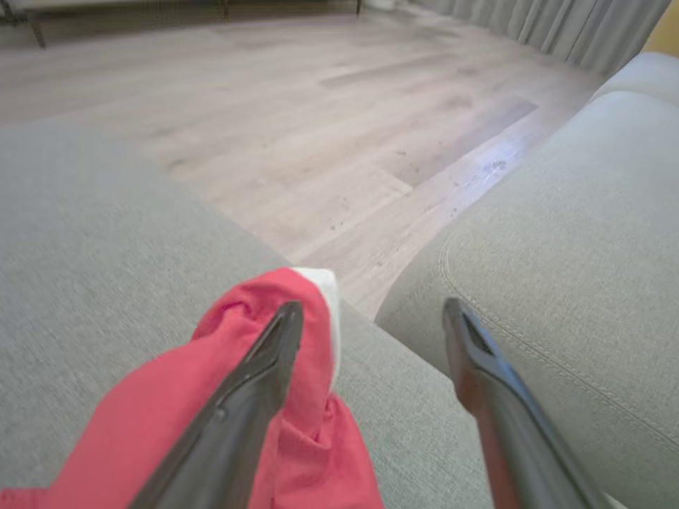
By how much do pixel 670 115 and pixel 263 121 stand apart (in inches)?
45.38

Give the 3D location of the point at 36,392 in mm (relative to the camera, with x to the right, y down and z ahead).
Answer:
(-153, 69, 178)

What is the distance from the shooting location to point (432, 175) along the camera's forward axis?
3.697 ft

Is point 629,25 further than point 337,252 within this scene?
Yes

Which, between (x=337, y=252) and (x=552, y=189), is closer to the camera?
(x=552, y=189)

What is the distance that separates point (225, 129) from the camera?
3.818ft

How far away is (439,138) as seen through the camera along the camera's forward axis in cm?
132.3

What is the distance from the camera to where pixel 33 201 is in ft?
0.96

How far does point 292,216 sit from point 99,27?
1.52 m

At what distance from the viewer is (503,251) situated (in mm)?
357

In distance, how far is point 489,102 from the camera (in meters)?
1.68

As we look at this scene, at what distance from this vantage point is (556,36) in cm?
262.3

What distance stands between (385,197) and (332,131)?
0.39 m

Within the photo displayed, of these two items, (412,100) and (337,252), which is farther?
(412,100)

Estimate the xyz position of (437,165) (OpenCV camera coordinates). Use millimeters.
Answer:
(330, -301, 1180)

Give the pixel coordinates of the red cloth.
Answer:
(303, 452)

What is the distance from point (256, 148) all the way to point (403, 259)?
23.11 inches

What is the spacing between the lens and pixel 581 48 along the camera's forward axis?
2550 mm
